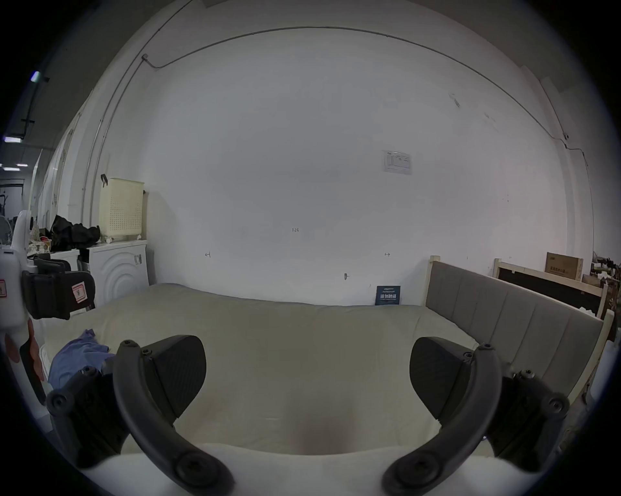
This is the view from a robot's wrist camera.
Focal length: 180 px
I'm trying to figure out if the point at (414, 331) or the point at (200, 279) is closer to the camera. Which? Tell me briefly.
Pretty sure it's the point at (414, 331).

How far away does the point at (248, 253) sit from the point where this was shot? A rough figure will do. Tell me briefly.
Roughly 1175 mm.

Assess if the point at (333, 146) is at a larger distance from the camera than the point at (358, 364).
yes

